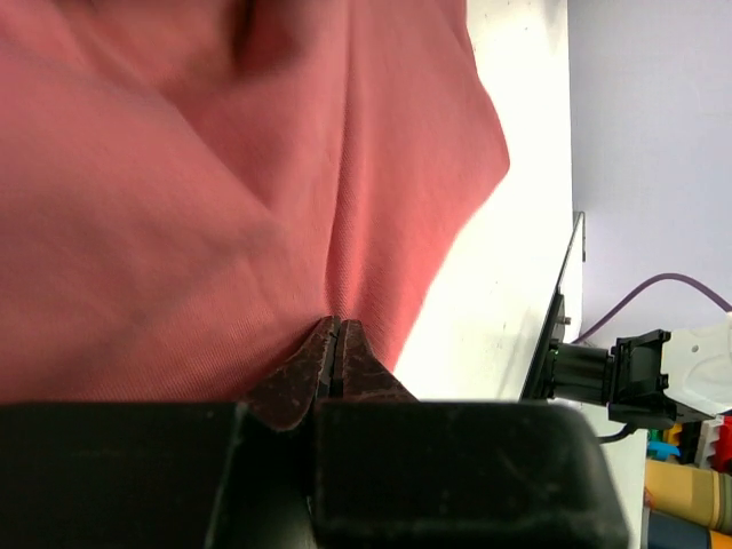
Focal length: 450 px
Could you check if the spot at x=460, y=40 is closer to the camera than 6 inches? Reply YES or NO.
NO
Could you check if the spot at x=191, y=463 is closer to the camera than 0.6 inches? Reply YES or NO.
NO
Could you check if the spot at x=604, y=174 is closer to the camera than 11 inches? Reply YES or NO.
NO
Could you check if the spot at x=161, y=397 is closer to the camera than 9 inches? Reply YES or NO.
YES
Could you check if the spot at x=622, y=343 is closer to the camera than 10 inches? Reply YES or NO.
NO
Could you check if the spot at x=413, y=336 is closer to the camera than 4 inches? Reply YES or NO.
NO
